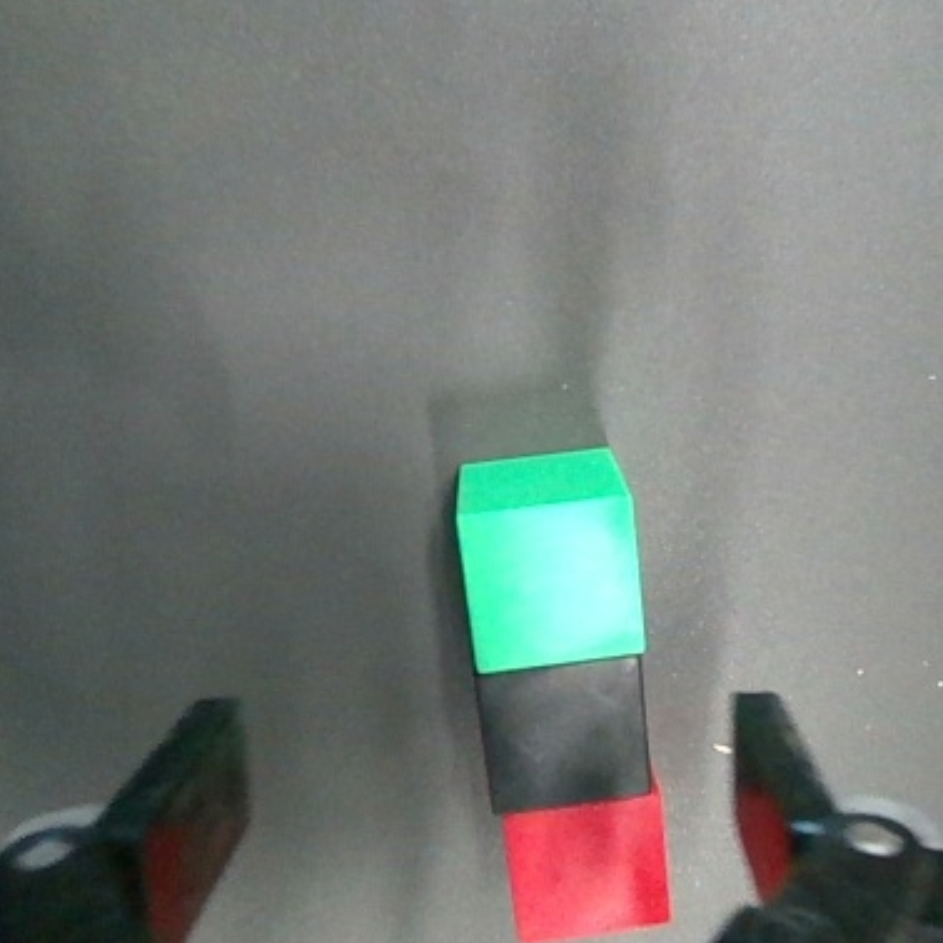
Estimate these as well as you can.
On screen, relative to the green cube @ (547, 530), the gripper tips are lower.
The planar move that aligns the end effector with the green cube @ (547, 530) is 0.4 inches right and 1.4 inches up.
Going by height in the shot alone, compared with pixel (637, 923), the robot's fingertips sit higher.
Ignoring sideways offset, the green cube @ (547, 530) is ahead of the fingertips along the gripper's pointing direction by 1.0 inches.
